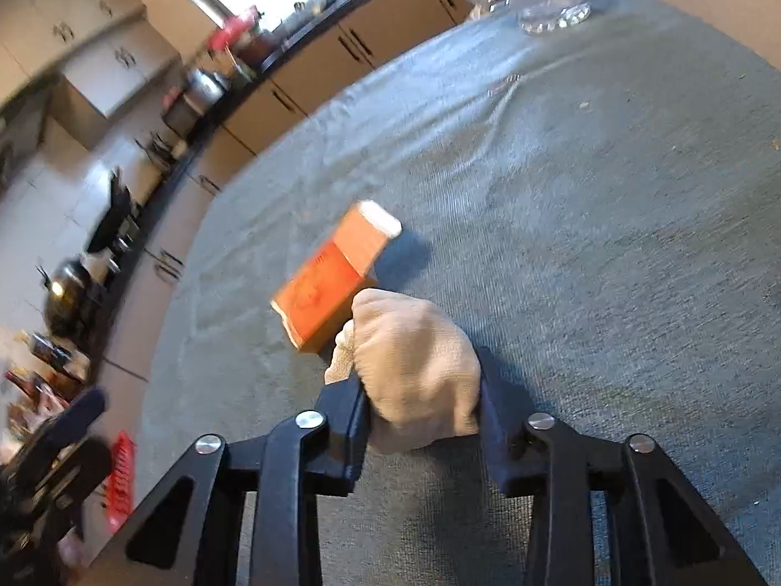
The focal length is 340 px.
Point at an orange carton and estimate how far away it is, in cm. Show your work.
Position in the image: (330, 283)
Endpoints: (287, 334), (388, 213)
Size in the image = √((388 - 287)² + (334 - 213)²) = 158 px
Physical size ≈ 8.9 cm
Depth = focal length × physical size / size in the image = 340 × 8.9 / 158 = 19.2 cm
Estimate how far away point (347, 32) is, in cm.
106.2
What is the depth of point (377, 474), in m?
0.131
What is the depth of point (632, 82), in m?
0.165
